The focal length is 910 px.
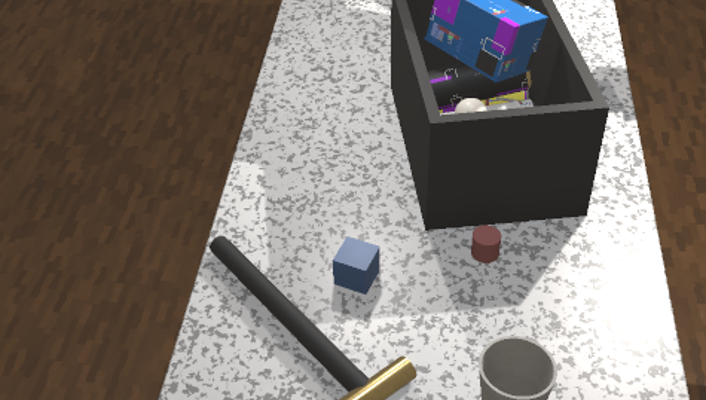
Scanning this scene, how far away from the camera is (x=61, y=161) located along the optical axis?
220.0 centimetres

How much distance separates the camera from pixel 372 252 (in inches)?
41.67

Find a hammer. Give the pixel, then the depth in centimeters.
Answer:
(318, 347), 98.4 centimeters

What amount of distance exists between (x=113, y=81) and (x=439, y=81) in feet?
4.836

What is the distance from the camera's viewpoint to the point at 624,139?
1.257 metres

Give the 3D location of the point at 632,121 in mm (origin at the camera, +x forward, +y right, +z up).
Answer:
(1284, 383, 109)

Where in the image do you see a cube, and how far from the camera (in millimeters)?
[355, 265], 1044 millimeters

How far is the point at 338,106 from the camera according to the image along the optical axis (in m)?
1.323

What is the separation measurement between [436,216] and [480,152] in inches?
4.27

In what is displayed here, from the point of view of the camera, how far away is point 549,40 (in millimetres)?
1187

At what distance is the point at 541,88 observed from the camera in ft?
4.074

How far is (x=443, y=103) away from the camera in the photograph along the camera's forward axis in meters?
1.195

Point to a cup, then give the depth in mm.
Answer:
(515, 376), 934 mm

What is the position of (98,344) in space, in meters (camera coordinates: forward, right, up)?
(1.796, -0.506, -0.288)

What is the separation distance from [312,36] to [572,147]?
538 millimetres

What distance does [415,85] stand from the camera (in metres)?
1.106
